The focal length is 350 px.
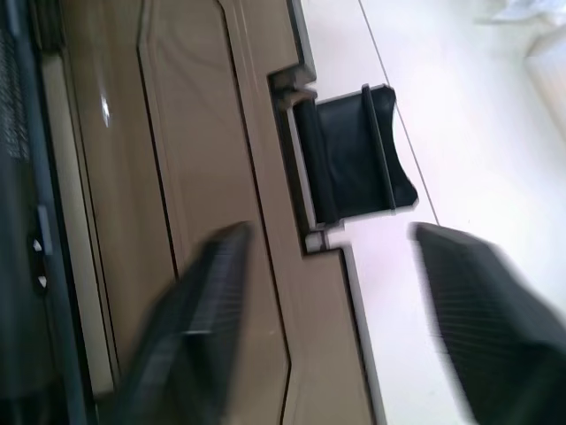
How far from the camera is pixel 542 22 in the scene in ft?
1.106

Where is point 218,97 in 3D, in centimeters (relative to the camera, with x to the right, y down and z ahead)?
(-2.0, -3.8, 11.6)

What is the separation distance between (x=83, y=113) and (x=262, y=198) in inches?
2.81

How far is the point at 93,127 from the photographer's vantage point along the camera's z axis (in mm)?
121

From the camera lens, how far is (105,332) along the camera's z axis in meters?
0.110

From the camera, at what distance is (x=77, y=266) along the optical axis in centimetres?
11.0

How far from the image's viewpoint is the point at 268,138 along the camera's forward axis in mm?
114

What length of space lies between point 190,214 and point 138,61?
0.059 meters

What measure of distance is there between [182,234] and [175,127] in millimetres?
37

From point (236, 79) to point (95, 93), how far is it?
52 millimetres

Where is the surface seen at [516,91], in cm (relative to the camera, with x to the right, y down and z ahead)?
(25.2, -12.7, 36.6)

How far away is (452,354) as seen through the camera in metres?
0.073

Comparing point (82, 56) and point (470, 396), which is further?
point (82, 56)

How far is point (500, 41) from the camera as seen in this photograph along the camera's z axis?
1.165ft

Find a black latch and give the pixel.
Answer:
[351,154]

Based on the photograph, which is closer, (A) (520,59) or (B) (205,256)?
(B) (205,256)

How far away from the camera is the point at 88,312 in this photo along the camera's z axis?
10.9 centimetres

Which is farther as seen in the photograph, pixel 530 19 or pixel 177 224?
pixel 530 19
